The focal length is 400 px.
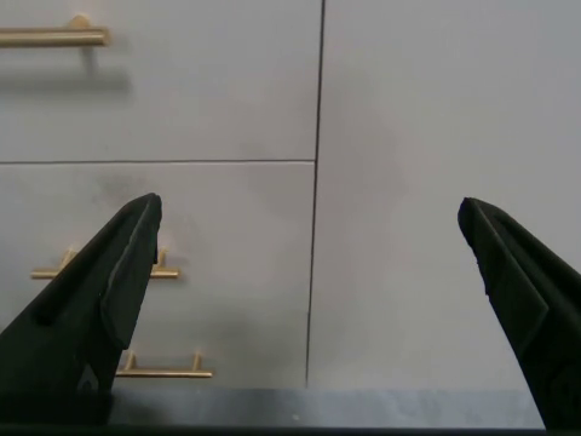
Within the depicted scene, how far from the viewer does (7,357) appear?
66 mm

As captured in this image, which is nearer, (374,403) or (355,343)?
(355,343)

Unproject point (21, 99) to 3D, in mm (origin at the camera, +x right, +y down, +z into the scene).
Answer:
(-191, -84, 274)

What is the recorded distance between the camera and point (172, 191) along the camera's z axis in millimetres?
341

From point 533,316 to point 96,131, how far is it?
0.989 feet

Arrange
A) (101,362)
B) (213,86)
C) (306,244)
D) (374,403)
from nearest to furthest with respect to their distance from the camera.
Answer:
(101,362)
(213,86)
(306,244)
(374,403)

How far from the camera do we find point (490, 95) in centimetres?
27.7

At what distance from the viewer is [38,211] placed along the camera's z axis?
13.99 inches

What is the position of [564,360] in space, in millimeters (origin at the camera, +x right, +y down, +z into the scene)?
(54, 28, 78)

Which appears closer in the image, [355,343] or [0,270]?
[0,270]

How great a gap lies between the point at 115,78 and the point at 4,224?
0.684ft

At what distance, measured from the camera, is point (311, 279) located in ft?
1.448

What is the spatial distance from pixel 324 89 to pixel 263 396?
25.39 inches

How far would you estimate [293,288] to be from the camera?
1.483 feet

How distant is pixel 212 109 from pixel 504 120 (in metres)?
0.214

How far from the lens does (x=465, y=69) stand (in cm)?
26.4

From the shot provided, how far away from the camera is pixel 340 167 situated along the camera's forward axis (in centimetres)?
32.5

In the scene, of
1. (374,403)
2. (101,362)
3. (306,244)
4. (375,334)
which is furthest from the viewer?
(374,403)

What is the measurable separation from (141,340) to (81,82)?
387 mm

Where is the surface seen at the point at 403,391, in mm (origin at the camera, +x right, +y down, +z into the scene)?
(215, 331, 754)

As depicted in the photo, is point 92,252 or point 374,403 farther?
point 374,403

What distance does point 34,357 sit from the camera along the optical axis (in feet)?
0.217

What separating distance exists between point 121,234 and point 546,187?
0.359 meters
